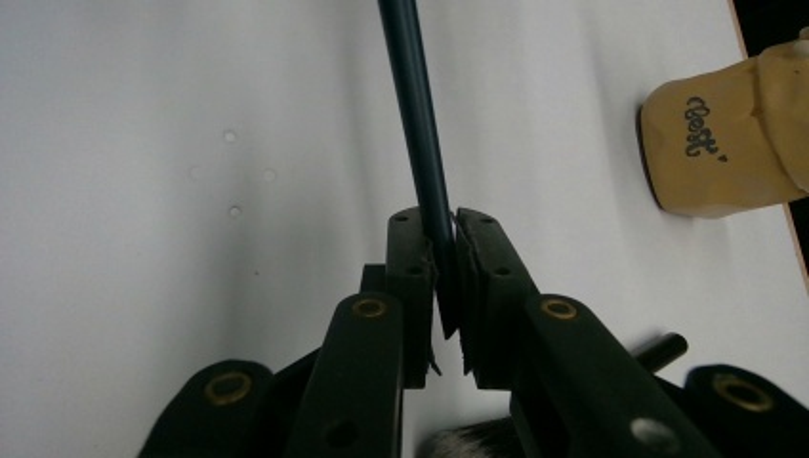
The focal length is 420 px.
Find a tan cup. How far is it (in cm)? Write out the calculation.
Location: (724, 119)
Edge pixels: (720, 70), (751, 208)
Size in pixels = sqrt((751 - 720)^2 + (208 - 70)^2) = 141 px
True size ≈ 7.3 cm
Depth = focal length * true size / size in pixels = 420 * 7.3 / 141 = 21.7 cm
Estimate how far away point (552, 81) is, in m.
0.21
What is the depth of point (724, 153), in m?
0.20
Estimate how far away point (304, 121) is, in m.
0.13
